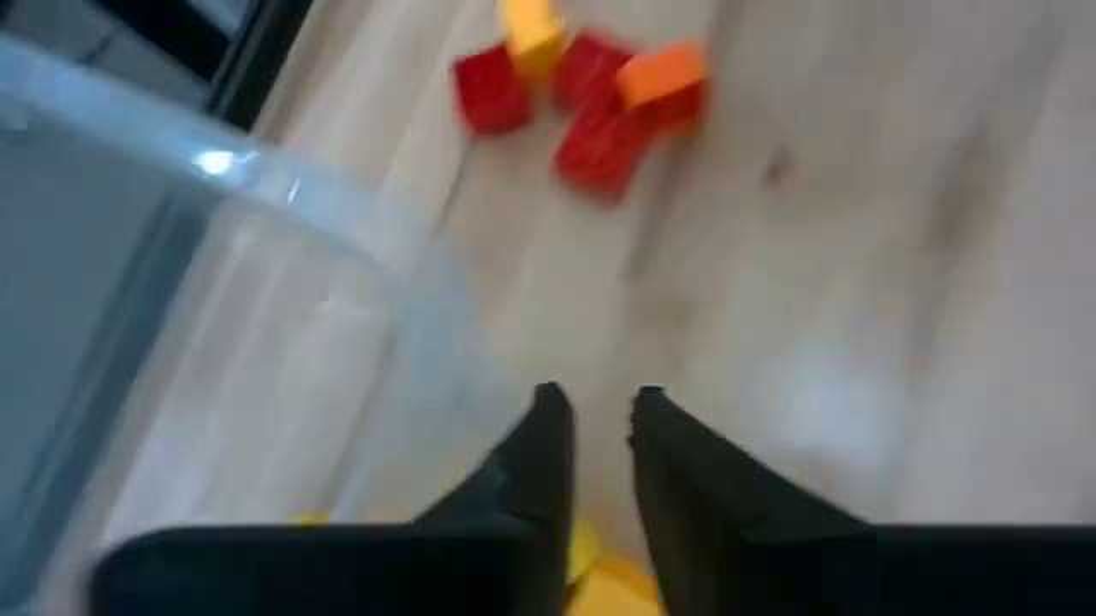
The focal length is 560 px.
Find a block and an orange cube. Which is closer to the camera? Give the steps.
Block: at (492, 91), depth ≈ 25.5 cm
Orange cube: at (663, 76), depth ≈ 22.4 cm
Comparison: 22.4 < 25.5
Answer: orange cube
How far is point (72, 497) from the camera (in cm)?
28.2
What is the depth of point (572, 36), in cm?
27.5
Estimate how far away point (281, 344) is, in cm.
27.8
